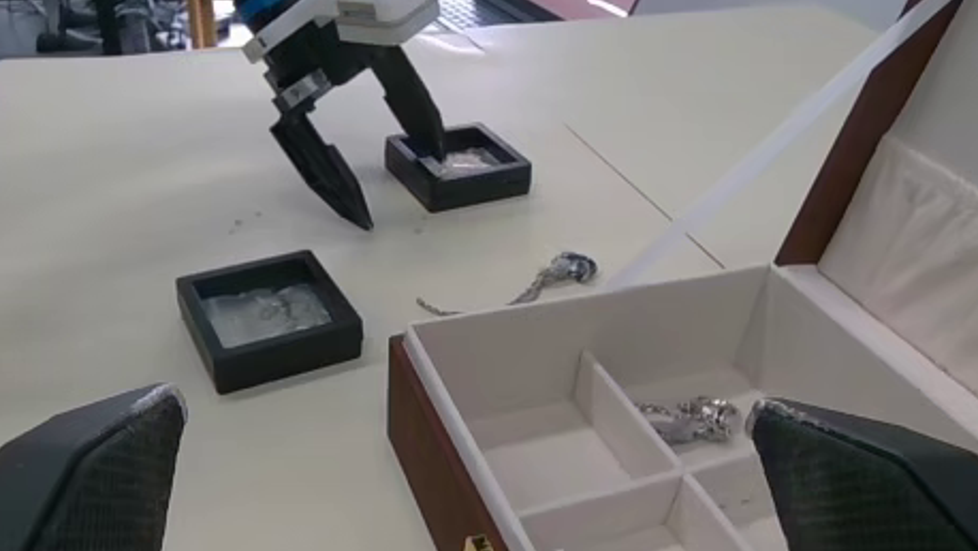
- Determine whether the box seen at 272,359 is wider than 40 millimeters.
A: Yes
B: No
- A
